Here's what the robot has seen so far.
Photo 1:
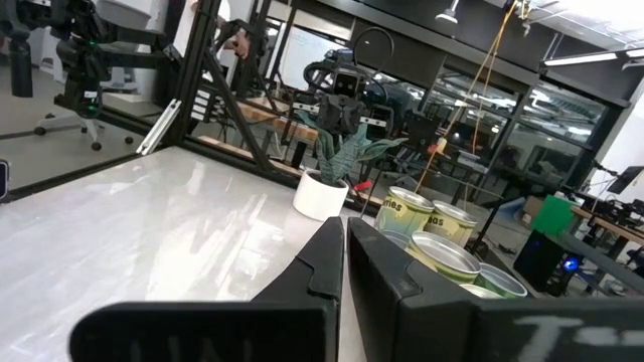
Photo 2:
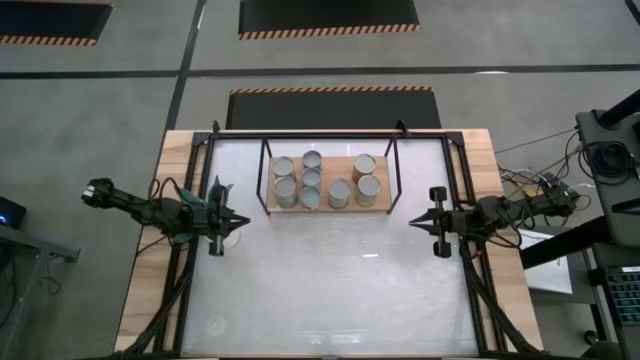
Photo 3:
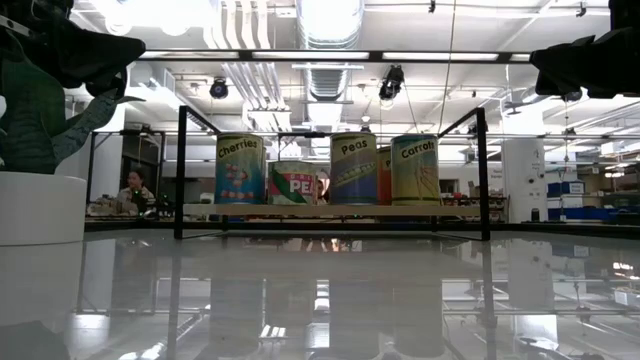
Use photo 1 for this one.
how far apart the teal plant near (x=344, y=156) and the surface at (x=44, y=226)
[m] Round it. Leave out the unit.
0.5
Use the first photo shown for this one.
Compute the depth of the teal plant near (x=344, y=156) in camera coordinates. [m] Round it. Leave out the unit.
0.6
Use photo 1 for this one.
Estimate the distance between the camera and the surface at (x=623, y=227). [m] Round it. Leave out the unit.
3.1
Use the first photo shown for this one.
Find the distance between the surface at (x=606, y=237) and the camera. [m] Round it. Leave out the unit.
3.4
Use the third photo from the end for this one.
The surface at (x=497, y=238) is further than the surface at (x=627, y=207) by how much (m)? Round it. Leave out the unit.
1.4
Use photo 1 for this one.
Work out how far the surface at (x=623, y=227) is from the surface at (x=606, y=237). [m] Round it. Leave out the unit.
0.4
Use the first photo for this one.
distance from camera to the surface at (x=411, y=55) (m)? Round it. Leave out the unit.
4.4
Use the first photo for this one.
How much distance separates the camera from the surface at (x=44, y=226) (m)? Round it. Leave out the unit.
0.4
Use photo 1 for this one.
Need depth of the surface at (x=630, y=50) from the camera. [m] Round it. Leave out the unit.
4.0
